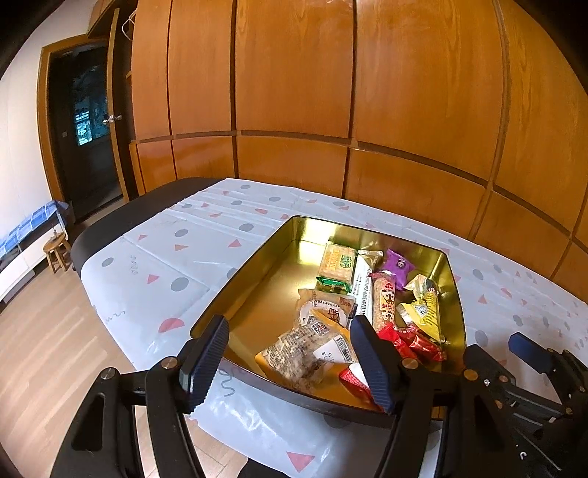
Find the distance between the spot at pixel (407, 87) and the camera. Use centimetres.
36.2

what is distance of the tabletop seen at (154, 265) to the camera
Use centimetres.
36.1

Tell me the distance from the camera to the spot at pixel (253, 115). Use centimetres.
59.0

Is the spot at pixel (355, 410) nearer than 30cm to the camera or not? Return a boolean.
true

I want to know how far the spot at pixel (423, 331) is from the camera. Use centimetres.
23.0

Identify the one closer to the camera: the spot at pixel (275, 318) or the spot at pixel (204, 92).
spot at pixel (275, 318)

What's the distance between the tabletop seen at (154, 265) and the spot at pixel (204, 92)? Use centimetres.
64.5

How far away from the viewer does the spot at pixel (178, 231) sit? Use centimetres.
45.1

